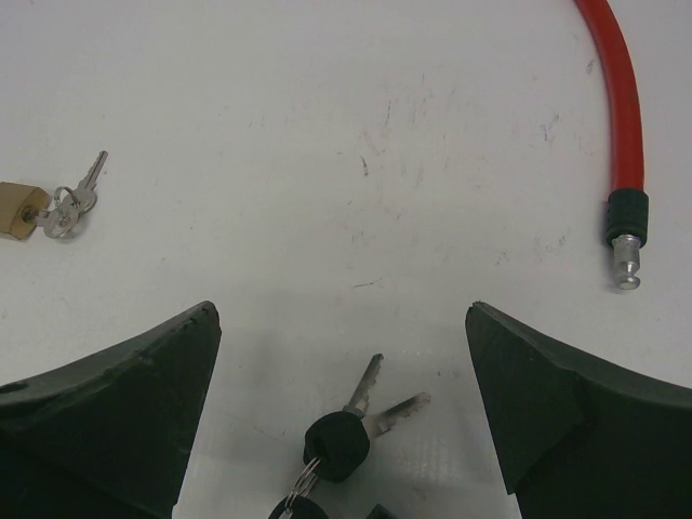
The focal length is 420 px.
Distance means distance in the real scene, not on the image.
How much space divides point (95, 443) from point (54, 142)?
0.25 meters

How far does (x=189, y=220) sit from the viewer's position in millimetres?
222

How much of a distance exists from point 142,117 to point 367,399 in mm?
216

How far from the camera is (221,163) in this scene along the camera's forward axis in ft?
0.78

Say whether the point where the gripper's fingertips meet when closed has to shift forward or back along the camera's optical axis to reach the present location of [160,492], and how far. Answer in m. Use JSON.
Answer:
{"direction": "back", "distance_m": 0.047}

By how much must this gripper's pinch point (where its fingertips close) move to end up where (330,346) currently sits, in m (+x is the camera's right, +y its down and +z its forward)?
(-0.006, 0.020, 0.039)

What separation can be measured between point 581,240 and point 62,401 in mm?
209

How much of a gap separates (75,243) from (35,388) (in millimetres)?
176

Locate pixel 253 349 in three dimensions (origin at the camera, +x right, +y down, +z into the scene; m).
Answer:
(-0.042, 0.039, 0.190)

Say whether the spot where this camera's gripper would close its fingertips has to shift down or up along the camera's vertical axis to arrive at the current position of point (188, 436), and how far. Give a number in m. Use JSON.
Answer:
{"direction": "down", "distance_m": 0.033}

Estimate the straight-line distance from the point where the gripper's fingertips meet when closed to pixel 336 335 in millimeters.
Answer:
43

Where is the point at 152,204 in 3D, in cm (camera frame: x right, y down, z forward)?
(-10.6, -3.1, 22.9)

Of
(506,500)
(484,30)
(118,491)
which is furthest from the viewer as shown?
(484,30)

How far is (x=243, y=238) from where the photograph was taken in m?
0.21

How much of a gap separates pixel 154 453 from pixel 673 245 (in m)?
0.23

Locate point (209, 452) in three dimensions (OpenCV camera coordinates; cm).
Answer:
(-5.7, 7.9, 17.3)

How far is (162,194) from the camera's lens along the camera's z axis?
9.10 inches

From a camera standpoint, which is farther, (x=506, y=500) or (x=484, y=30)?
(x=484, y=30)

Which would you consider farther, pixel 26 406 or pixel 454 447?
pixel 454 447

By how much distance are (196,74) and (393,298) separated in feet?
0.65

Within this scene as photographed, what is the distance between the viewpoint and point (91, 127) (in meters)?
0.26

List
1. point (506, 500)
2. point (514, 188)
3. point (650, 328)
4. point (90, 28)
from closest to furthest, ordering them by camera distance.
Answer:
point (506, 500) → point (650, 328) → point (514, 188) → point (90, 28)

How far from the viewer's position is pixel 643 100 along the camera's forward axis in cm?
23.4

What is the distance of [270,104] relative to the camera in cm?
25.4

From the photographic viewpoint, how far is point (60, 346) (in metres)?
0.20

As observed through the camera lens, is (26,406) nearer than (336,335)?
Yes

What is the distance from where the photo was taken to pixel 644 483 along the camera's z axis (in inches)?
2.54
